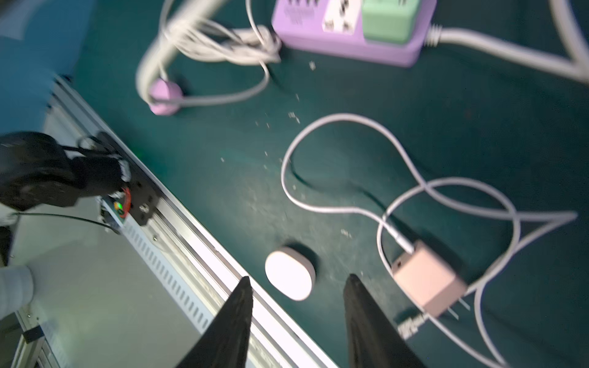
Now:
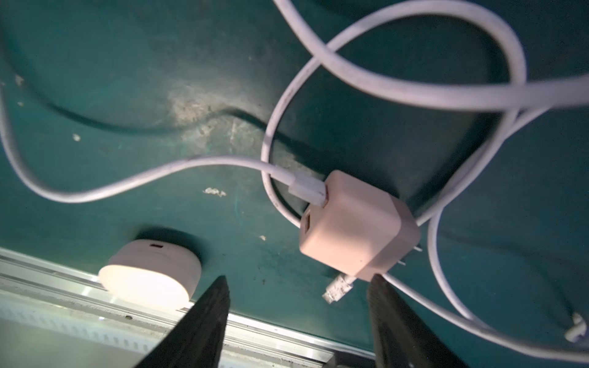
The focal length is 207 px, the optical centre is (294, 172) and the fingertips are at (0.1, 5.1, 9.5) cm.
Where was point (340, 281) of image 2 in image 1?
[410, 320]
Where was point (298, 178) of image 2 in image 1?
[400, 235]
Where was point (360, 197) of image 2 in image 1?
[432, 255]
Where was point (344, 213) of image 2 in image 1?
[421, 262]
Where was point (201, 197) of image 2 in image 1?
[336, 234]
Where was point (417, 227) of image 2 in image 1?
[466, 290]
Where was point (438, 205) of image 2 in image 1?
[481, 280]
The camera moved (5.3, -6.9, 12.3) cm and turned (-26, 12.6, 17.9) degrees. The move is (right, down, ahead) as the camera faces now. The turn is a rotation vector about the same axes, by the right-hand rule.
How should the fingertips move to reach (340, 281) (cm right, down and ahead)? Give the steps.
Match in image 1: (410, 320)
Lens distortion: small
With the camera's turn undone = (410, 320) rotated by (26, -12.6, -17.9) degrees = (362, 176)
Shift in y = 176 - 281 = -105 px
Pixels from centre = 176 - 172 = 4 px
Depth = (focal length * move down - pixels from centre * move ahead) / shift = (207 * (-6.9) - 4 * 12.3) / (-105) = (-1428.3 - 49.2) / (-105) = -1477.5 / (-105) = 14.1 cm
Right of the camera ~ 3.1 cm
Down from the camera ~ 7.0 cm
Offset = (right, down, depth) - fingertips = (3.1, 7.0, 14.1) - (0.1, 5.1, 9.5) = (3.0, 1.9, 4.6) cm
Between the fingers? no
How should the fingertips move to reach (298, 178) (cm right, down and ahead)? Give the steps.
Match in image 1: (400, 235)
Lens distortion: small, but non-square pixels can throw off triangulation
Depth ~ 9.5 cm
Right of the camera = (x - centre x) * depth / focal length = (298 - 294) * 9.5 / 207 = 0.2 cm
Down from the camera = (y - centre y) * depth / focal length = (178 - 172) * 9.5 / 207 = 0.3 cm
Offset = (right, down, depth) - fingertips = (0.2, 0.3, 9.5) - (0.1, 5.1, 9.5) = (0.1, -4.8, 0.0) cm
Between the fingers? no
